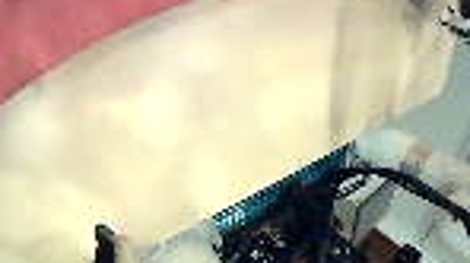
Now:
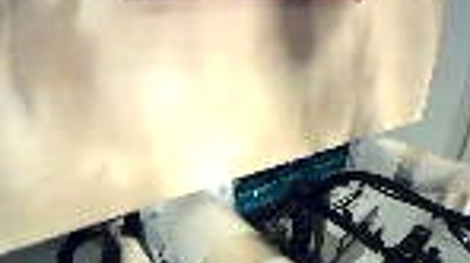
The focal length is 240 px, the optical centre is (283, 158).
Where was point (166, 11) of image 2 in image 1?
[80, 109]
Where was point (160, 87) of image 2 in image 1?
[106, 175]
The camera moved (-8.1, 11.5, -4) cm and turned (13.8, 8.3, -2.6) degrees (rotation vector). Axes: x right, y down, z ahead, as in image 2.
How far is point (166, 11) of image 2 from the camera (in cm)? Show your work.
Same point in image 1: (80, 109)
Lens distortion: too large to triangulate
Depth by eye ≈ 17.4 cm
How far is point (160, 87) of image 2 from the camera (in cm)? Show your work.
Same point in image 1: (106, 175)
Lens distortion: too large to triangulate
Depth by eye ≈ 19.9 cm
